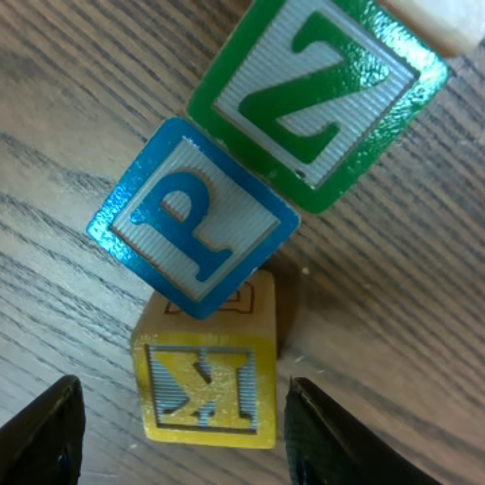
Supposing the image were spun a quarter turn twice, would the yellow cube near x=205, y=359 lie to the right or left of the pale yellow block near x=453, y=22? Answer: right
If a divider is placed between the yellow cube near x=205, y=359 and the pale yellow block near x=453, y=22, on which side of it in the image does the yellow cube near x=205, y=359 end up, right or left? Answer: left
Suppose the image is a map with north at the bottom. Is the pale yellow block near x=453, y=22 north of the yellow cube near x=205, y=359? Answer: no
